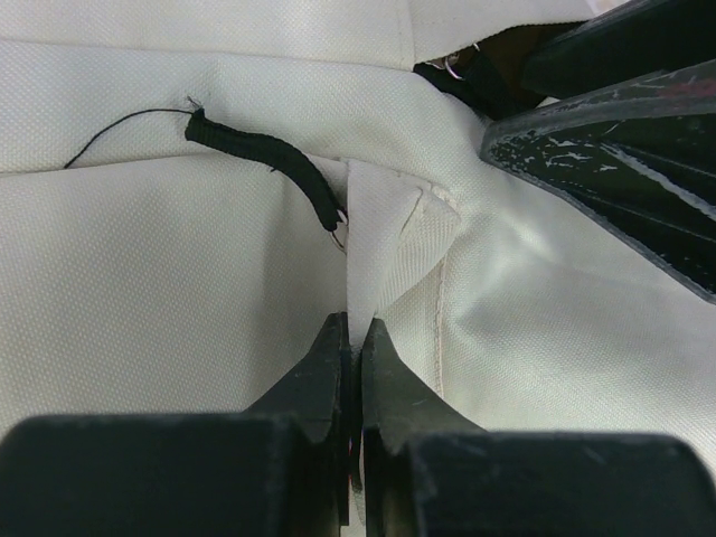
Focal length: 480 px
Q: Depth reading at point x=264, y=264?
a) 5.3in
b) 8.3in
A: a) 5.3in
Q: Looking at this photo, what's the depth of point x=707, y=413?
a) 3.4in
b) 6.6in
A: b) 6.6in
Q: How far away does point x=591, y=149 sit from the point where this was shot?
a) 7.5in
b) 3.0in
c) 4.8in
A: c) 4.8in
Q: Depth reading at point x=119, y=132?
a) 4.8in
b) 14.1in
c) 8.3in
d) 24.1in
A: a) 4.8in
